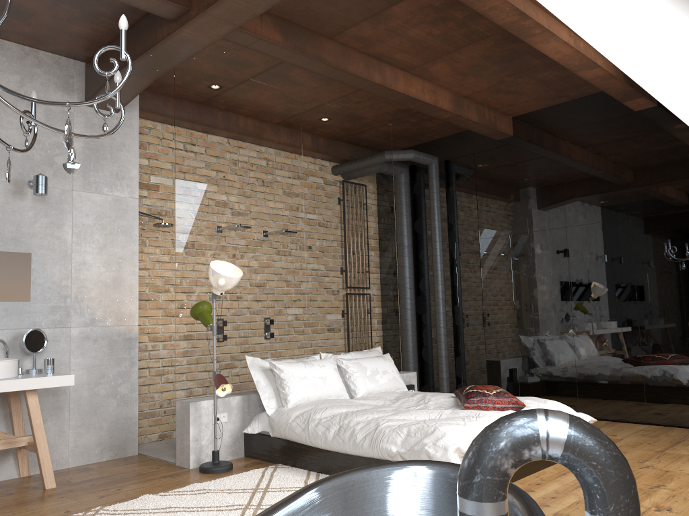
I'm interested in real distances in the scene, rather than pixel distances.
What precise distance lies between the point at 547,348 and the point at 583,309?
59cm

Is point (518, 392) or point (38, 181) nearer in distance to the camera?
point (38, 181)

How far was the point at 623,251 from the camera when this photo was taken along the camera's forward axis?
19.6ft

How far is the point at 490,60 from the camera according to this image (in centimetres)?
536

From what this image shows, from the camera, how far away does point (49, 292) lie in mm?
4731

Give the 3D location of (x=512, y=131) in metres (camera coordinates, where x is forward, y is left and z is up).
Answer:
(6.89, -1.94, 1.46)

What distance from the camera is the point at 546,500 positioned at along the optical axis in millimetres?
3483

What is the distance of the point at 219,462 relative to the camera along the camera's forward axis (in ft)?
14.8

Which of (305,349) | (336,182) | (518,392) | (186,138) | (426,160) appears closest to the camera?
(186,138)

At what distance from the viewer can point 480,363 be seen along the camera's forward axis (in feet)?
23.1

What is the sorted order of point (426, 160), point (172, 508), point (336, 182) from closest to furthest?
point (172, 508) < point (336, 182) < point (426, 160)

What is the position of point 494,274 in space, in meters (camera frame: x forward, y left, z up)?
(6.97, -1.75, -0.19)

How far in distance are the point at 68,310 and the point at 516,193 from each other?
479cm

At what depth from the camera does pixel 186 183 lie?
16.4 feet

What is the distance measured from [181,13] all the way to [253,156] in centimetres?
173

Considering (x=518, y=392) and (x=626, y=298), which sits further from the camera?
(x=518, y=392)

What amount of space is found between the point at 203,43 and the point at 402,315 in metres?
4.39

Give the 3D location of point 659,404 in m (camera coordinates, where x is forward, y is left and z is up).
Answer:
(5.66, -2.98, -1.39)

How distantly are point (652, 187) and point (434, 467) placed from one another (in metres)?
4.89

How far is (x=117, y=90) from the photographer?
233 centimetres

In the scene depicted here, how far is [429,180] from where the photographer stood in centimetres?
739

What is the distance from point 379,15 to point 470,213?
3289 mm

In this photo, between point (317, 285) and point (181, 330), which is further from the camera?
point (317, 285)
